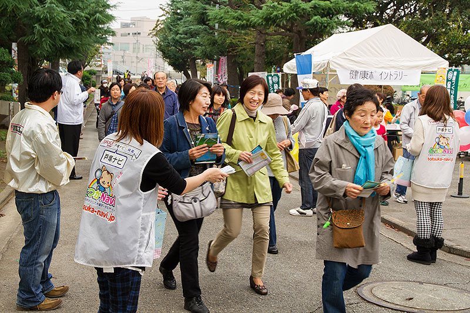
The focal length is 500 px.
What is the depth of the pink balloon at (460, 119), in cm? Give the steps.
Opposite edges: (458, 109), (463, 126)
Real size ≈ 33.2 cm
Size in pixels = sqrt((463 - 458)^2 + (126 - 109)^2) = 18 px
Depth = focal length * real size / size in pixels = 500 * 33.2 / 18 = 922.2 cm
